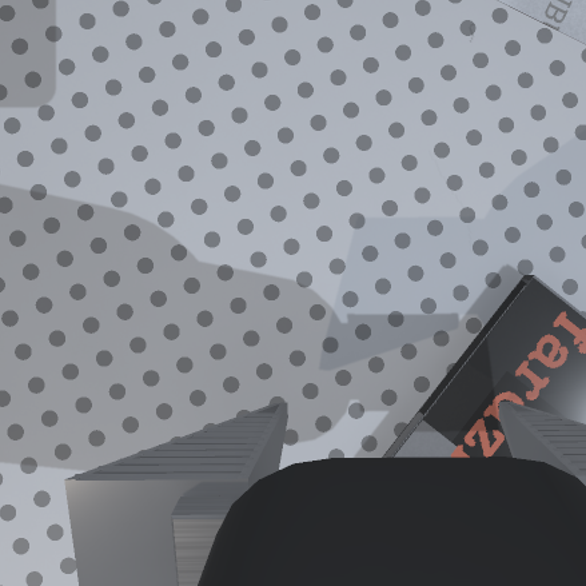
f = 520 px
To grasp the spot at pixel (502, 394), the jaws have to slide right.
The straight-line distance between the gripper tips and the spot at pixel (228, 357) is 2.2 inches.
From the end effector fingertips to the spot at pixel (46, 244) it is 4.7 inches.
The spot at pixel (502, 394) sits 6.2 inches from the camera.
